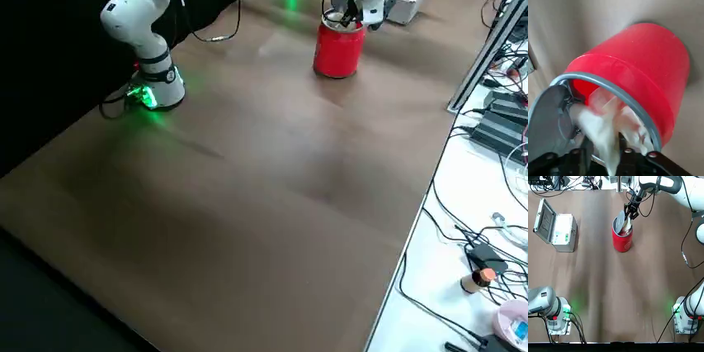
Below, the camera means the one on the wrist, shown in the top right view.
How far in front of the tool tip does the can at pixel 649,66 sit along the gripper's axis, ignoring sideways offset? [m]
0.016 meters
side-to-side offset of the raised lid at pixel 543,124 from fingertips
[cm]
left by 6.4 centimeters
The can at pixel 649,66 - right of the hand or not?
yes
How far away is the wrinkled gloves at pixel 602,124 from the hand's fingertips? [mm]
17 millimeters
